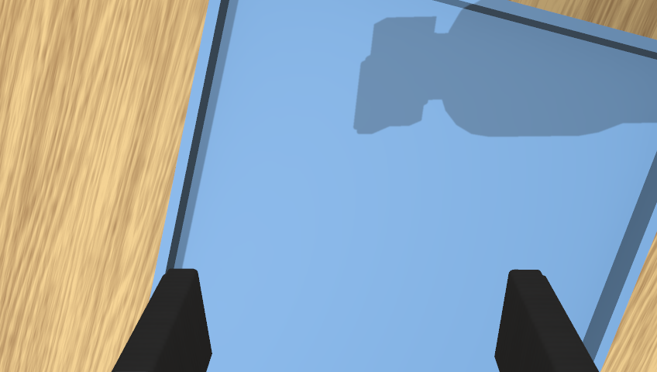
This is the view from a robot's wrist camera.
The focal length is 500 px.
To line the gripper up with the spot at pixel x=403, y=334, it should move 0.9 inches right and 2.9 inches down.
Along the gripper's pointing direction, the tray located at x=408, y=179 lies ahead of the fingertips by 3.6 inches.
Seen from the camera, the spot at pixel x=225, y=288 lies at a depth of 8.2 inches.
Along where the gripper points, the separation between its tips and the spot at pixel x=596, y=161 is 3.7 inches.
